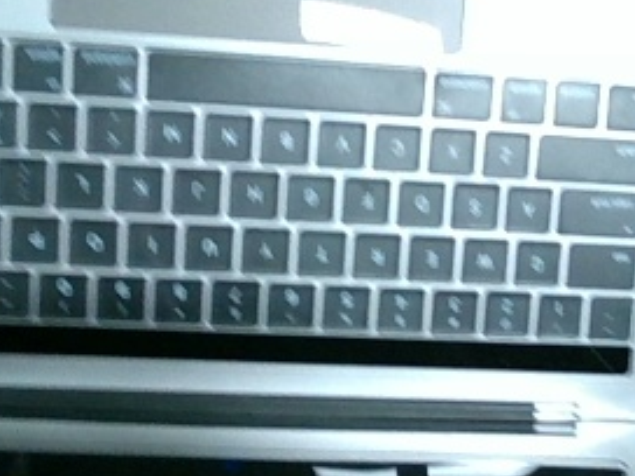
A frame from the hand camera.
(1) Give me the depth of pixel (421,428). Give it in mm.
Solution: About 314 millimetres from the camera.
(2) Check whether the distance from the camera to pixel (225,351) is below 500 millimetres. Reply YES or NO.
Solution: YES
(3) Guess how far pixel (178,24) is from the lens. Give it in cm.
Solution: Roughly 30 centimetres.
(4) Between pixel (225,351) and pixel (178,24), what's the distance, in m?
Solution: My estimate is 0.11 metres.
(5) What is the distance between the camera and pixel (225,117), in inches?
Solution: The camera is 12 inches from pixel (225,117).
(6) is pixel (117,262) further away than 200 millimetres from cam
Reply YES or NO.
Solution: YES
